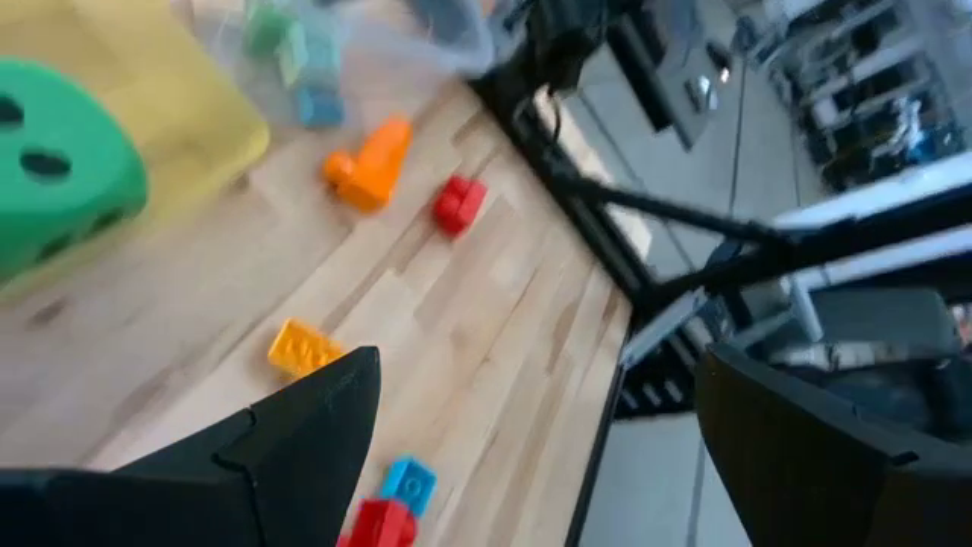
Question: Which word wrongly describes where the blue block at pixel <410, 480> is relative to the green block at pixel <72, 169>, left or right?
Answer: Left

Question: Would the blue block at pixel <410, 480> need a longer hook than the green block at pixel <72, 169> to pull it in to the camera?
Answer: Yes

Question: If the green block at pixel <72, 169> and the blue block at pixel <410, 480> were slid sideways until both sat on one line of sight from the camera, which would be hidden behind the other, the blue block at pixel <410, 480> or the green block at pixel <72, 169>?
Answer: The blue block

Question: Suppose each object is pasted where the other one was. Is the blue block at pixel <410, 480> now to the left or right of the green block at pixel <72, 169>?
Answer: Left

